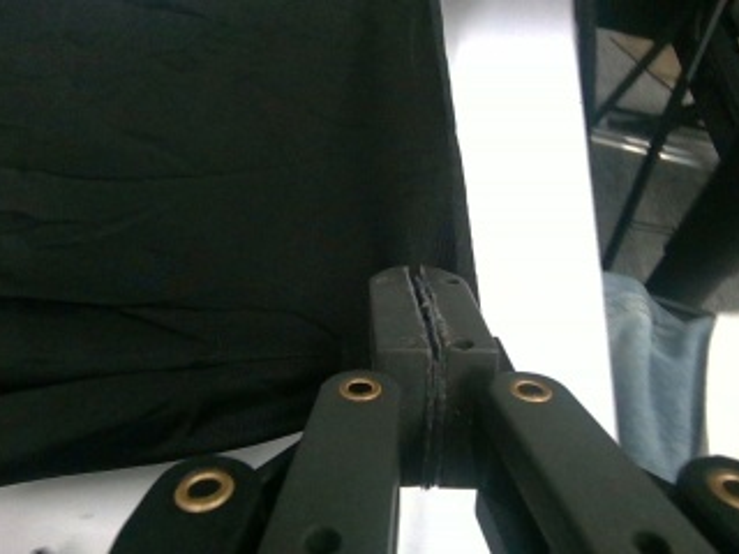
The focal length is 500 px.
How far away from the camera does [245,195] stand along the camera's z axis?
0.542ft

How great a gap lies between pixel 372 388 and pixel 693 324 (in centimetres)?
27.9

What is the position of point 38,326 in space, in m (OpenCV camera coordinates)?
(-0.082, 0.012, 0.123)

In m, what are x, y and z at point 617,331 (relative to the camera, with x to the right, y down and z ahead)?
(0.126, 0.028, 0.254)

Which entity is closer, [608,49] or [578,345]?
[578,345]

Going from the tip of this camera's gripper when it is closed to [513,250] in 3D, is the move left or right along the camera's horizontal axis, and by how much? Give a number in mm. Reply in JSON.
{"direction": "right", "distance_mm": 40}

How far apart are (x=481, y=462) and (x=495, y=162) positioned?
0.470ft

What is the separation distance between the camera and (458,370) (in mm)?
76

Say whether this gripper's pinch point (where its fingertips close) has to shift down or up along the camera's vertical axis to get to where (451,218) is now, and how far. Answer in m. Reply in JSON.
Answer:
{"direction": "up", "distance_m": 0.026}

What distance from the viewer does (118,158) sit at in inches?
6.53

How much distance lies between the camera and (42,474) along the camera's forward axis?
9.8 cm

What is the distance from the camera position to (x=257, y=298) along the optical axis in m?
0.14

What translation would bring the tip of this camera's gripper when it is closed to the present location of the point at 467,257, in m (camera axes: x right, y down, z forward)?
(0.020, -0.014, 0.040)

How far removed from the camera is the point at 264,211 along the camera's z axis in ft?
0.54

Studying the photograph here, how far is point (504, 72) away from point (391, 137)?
0.08m

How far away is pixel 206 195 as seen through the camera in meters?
0.16

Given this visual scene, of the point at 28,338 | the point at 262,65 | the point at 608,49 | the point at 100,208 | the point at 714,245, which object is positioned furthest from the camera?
the point at 608,49

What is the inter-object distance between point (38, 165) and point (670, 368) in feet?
0.93

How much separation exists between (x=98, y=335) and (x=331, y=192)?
0.08 meters

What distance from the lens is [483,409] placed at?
71 mm

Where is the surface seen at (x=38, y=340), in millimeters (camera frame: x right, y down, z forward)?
(-80, 15, 120)

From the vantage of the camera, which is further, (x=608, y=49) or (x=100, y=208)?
(x=608, y=49)

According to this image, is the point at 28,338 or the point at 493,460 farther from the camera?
the point at 28,338

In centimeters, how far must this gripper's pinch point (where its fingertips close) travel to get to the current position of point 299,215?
6.6

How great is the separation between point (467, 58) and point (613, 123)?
1.00 m

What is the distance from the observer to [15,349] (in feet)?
0.38

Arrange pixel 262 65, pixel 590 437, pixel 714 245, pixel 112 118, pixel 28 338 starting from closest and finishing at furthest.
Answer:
pixel 590 437 → pixel 28 338 → pixel 112 118 → pixel 262 65 → pixel 714 245
